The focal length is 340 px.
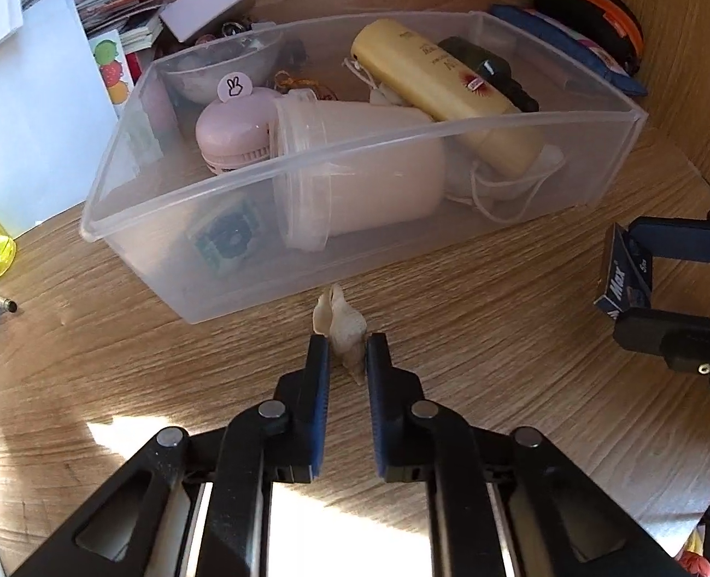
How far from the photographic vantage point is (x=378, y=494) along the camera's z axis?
0.11 m

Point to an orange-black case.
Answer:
(596,21)

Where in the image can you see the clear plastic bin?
[252, 283]

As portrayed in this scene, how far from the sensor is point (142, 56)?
0.15 meters

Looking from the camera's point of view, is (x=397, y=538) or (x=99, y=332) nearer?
(x=397, y=538)

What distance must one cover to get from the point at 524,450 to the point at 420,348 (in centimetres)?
7.4

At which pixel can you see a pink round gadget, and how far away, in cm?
(236, 130), 16.1 cm

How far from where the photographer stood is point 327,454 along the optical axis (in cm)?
11.4

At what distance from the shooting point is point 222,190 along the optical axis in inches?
3.25

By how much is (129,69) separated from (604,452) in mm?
339

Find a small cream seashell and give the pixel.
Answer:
(342, 321)

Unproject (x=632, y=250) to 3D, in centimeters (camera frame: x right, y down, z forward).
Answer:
(11.7, -1.3, 10.5)

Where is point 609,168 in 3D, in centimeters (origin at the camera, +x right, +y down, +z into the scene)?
(15.2, -6.8, 14.8)

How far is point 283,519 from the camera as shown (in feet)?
0.33

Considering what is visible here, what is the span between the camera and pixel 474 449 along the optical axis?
0.213ft

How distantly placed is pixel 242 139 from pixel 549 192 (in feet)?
0.55

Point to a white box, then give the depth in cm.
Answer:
[208,7], 16.5 cm

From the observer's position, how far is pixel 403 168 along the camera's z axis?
0.10m

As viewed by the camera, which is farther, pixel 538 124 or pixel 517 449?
pixel 538 124

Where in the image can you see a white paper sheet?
(11, 108)

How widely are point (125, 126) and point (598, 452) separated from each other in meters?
0.25

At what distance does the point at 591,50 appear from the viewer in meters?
0.22
